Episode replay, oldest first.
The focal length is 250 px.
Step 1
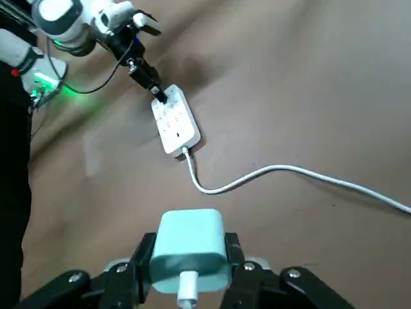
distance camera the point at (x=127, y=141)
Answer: approximately 70.6 centimetres
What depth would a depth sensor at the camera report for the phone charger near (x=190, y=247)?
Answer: approximately 12.7 centimetres
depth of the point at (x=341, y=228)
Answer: approximately 37.6 centimetres
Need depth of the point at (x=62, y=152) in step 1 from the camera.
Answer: approximately 87.2 centimetres
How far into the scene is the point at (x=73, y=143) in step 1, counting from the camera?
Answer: approximately 85.3 centimetres
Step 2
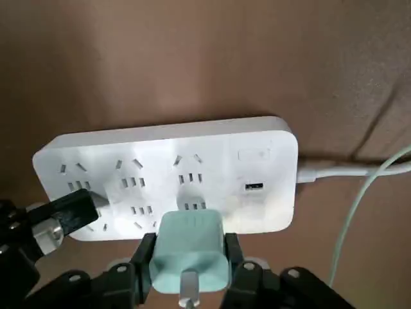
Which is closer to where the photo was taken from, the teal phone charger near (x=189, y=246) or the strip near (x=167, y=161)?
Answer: the teal phone charger
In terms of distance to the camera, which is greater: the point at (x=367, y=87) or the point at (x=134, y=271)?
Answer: the point at (x=367, y=87)
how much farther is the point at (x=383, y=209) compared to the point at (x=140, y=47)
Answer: approximately 6.1 centimetres
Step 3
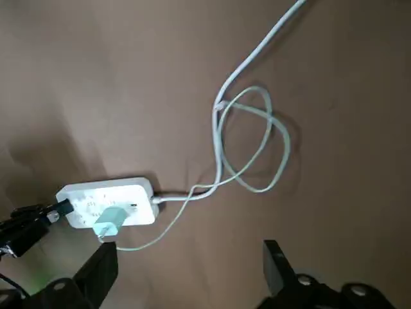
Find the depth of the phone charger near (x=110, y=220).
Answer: approximately 42.4 centimetres
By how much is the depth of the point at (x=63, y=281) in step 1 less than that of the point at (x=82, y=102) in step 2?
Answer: 7.9 centimetres
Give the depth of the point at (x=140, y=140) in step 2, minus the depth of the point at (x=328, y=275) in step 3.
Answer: -34.2 centimetres
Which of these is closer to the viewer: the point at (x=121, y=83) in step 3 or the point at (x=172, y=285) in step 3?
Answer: the point at (x=121, y=83) in step 3
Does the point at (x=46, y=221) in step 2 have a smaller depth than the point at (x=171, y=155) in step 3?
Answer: yes
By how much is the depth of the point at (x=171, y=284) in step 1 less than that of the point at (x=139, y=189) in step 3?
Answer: 30.3 centimetres
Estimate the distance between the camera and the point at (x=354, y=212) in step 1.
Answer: approximately 37.4 centimetres
